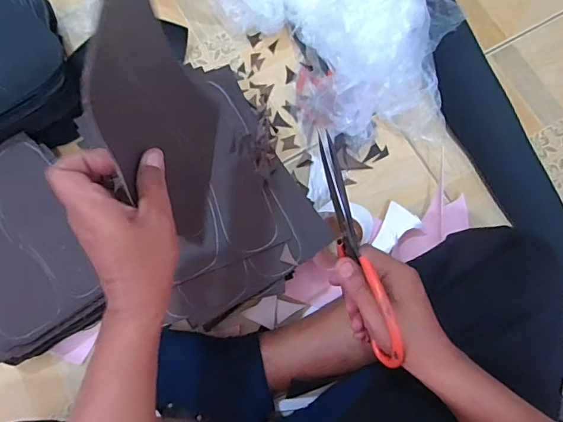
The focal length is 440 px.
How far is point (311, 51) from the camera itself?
27.42 inches

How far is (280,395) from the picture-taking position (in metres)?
0.593

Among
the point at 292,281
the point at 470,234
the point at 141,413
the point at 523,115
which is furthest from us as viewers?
the point at 523,115

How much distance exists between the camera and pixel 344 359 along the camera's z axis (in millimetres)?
527

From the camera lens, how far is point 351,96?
0.657 metres

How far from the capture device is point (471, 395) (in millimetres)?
369

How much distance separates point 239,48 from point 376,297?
19.90 inches

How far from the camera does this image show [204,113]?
1.478 ft

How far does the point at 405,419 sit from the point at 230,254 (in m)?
0.262

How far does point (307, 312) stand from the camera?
61.7 centimetres

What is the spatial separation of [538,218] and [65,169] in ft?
2.062

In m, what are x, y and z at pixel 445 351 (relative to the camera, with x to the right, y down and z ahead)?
(0.139, 0.119, 0.376)

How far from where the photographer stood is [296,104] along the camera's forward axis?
2.242 ft

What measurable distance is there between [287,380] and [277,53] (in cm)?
49.4

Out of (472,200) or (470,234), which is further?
(472,200)

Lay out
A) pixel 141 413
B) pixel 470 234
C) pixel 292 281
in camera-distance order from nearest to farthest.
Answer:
pixel 141 413
pixel 470 234
pixel 292 281

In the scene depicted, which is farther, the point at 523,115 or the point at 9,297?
the point at 523,115

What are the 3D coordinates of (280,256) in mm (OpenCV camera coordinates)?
(-2, 55, 535)

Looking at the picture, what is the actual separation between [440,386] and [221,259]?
27.6cm

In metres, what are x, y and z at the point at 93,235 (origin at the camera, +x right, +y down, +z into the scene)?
(-0.136, 0.017, 0.320)

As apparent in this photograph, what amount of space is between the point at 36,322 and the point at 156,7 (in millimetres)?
513

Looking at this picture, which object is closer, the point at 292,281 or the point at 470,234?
the point at 470,234

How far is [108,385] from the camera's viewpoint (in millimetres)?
301
